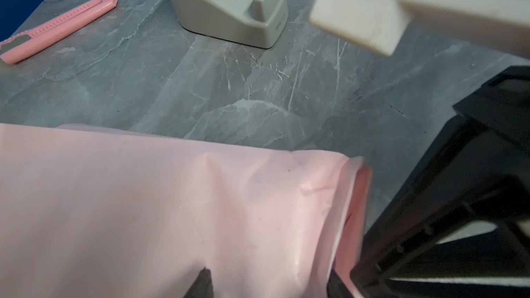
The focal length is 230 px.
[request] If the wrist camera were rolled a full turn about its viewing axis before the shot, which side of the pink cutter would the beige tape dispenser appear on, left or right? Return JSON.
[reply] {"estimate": "right"}
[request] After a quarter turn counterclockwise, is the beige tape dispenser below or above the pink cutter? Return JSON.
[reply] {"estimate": "above"}
